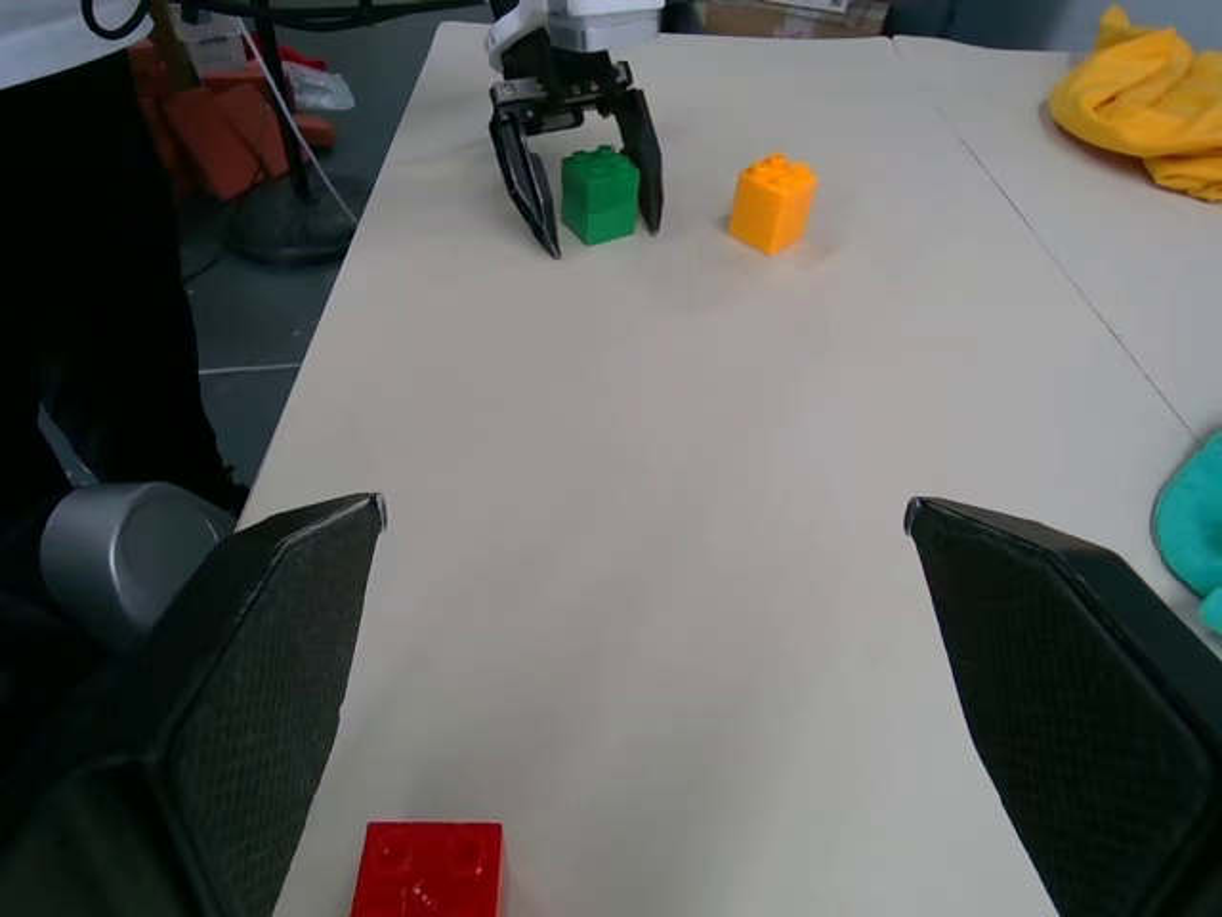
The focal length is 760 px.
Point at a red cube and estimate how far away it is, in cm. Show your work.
Position in the image: (422, 868)
Edge pixels: (359, 869), (503, 869)
Span in pixels = 503 - 359 = 144 px
Actual span ≈ 3.0 cm
Depth = focal length × actual span / span in pixels = 760 × 3.0 / 144 = 15.8 cm
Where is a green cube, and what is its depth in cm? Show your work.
Position in the image: (600, 180)
Edge pixels: (600, 148), (600, 241)
Span in pixels = 241 - 148 = 93 px
Actual span ≈ 4.8 cm
Depth = focal length × actual span / span in pixels = 760 × 4.8 / 93 = 39.2 cm
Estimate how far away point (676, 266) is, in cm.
39.7
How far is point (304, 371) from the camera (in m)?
0.324
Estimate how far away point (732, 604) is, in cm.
25.1
